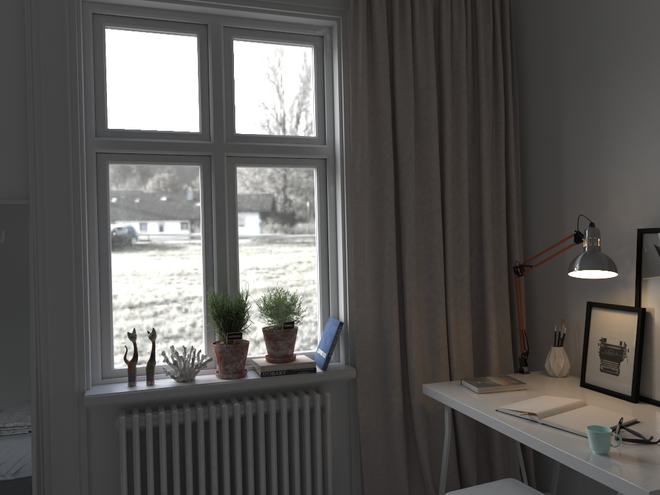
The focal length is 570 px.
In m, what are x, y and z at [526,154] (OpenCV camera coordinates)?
(0.94, -0.43, 2.72)

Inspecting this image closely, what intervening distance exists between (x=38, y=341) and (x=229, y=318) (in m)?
0.70

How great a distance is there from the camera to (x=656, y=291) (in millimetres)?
1997

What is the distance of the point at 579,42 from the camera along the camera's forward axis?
94.2 inches

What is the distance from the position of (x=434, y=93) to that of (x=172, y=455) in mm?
1859

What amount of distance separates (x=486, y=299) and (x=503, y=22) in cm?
132

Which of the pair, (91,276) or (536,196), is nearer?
(91,276)

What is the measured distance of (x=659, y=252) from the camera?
6.53ft

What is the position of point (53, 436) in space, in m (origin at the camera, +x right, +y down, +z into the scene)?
(-1.03, 0.71, 2.14)

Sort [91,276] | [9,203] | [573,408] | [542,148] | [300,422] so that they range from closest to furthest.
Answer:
[573,408] → [9,203] → [91,276] → [300,422] → [542,148]

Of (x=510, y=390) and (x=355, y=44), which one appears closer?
(x=510, y=390)

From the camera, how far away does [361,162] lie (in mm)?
2447

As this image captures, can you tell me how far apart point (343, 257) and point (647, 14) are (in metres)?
1.48

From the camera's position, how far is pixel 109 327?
7.59 feet

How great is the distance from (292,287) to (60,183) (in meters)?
1.04

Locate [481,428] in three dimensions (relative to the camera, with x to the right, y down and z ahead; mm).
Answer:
(698, 847, 2640)

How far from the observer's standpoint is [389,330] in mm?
2456

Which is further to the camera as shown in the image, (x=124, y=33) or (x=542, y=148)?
(x=542, y=148)

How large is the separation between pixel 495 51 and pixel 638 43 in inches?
27.3

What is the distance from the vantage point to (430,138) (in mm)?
2530

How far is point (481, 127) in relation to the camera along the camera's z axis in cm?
261

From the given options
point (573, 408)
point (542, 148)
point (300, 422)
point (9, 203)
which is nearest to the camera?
point (573, 408)

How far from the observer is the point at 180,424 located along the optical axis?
2229 millimetres
